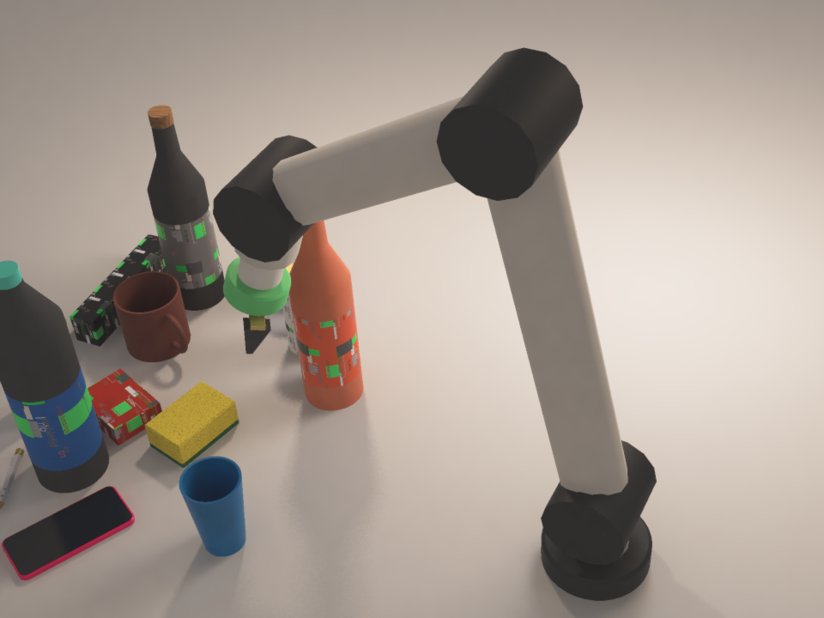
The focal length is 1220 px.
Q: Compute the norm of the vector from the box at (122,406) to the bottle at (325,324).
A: 29 cm
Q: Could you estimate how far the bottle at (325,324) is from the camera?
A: 144 cm
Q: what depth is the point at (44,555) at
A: 138 cm
